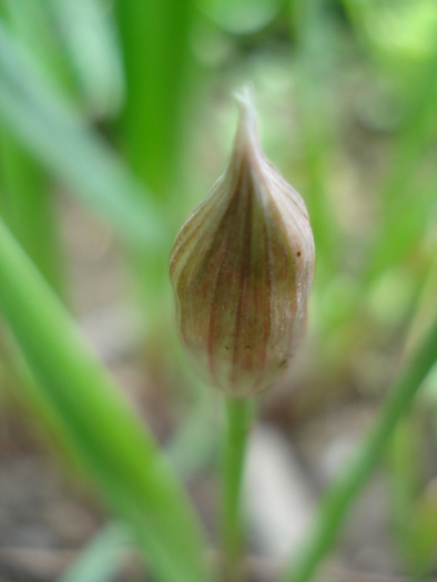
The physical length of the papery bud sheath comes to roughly 0.020 m.
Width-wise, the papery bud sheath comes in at 0.009 m.
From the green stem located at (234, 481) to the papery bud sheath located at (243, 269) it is 0.026 m.
